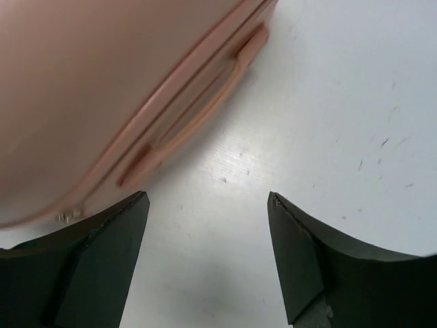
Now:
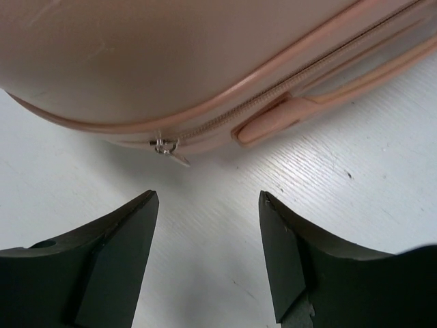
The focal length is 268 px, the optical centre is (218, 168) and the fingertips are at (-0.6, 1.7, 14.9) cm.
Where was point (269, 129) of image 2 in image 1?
[141, 175]
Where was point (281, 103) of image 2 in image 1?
[146, 154]
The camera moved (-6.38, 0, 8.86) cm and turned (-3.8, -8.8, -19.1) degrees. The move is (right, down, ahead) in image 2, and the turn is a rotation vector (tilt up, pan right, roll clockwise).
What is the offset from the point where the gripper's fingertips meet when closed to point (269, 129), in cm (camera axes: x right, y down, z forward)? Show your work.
Match in image 1: (141, 175)
Lens distortion: small
With the camera's turn undone = (141, 175) rotated by (3.8, 8.8, 19.1) degrees = (188, 139)
Disparity in x = 188 - 269 = -81 px
Pixels from centre = 188 - 218 = -30 px
Depth = (focal length * move right - pixels from centre * move ahead) / disparity = (268 * (-6.38) - (-30) * 8.86) / (-81) = (-1709.84 - (-265.8)) / (-81) = -1444.04 / (-81) = 17.8 cm
Right of the camera = (x - centre x) * depth / focal length = (269 - 218) * 17.8 / 268 = 3.4 cm
Down from the camera = (y - centre y) * depth / focal length = (129 - 168) * 17.8 / 268 = -2.6 cm
Offset = (right, down, depth) - fingertips = (3.4, -2.6, 17.8) - (-0.6, 1.7, 14.9) = (4.0, -4.3, 2.9) cm
Between the fingers? no
